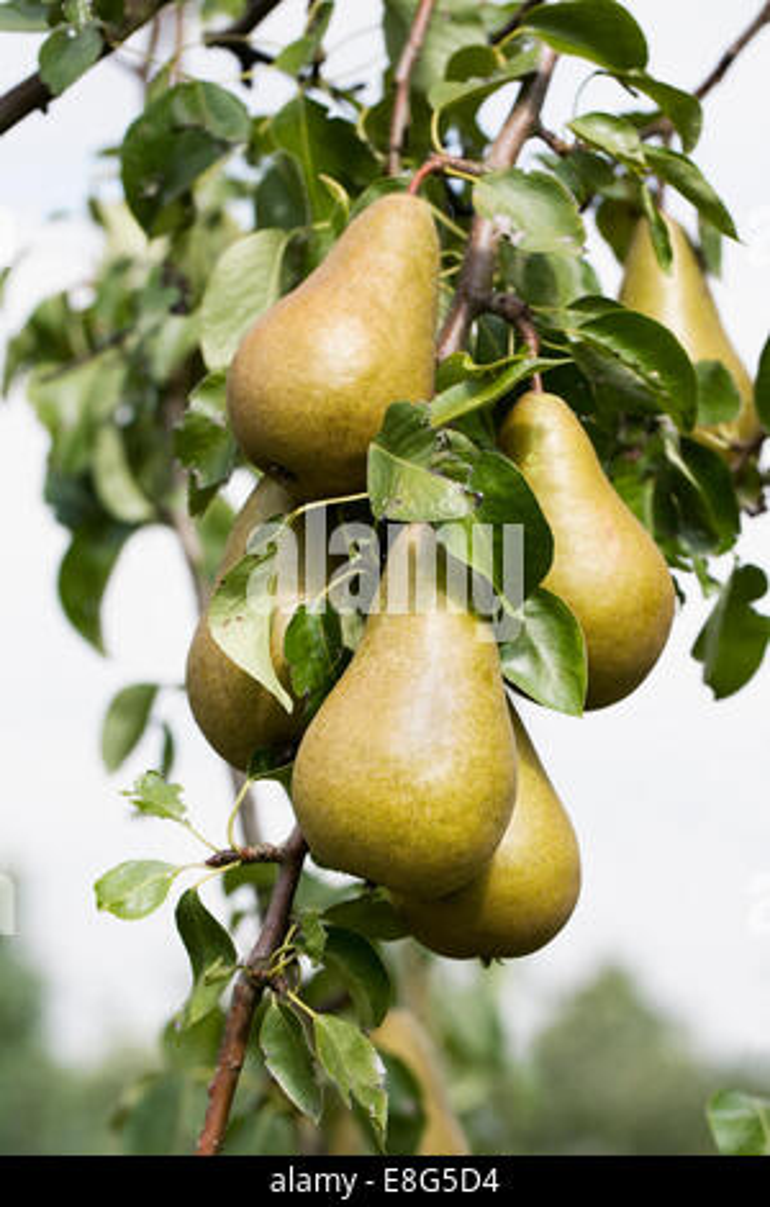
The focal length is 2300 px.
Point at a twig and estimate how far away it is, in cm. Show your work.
Position in the image: (250, 997)
Endpoints: (204, 1154), (299, 830)
Size in pixels = √((299 − 204)² + (1154 − 830)²) = 338 px
Real size ≈ 10.4 cm
Distance = focal length × real size ÷ size in pixels = 2300 × 10.4 ÷ 338 = 70.8 cm
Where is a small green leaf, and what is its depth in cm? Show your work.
Position in the image: (239, 294)
Endpoints: (206, 363), (273, 232)
Size in pixels = √((273 − 206)² + (363 − 232)²) = 147 px
Real size ≈ 5.5 cm
Distance = focal length × real size ÷ size in pixels = 2300 × 5.5 ÷ 147 = 86.1 cm
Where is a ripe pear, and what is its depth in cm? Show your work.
Position in the image: (411, 740)
Endpoints: (396, 887), (432, 530)
Size in pixels = √((432 − 396)² + (887 − 530)²) = 359 px
Real size ≈ 10.4 cm
Distance = focal length × real size ÷ size in pixels = 2300 × 10.4 ÷ 359 = 66.6 cm
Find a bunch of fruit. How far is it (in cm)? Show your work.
Position in the image: (435, 666)
Endpoints: (419, 199), (445, 954)
Size in pixels = √((445 − 419)² + (954 − 199)²) = 755 px
Real size ≈ 22.9 cm
Distance = focal length × real size ÷ size in pixels = 2300 × 22.9 ÷ 755 = 69.8 cm
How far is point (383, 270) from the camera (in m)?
0.728
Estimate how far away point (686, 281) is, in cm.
92.7
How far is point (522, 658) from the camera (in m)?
0.699
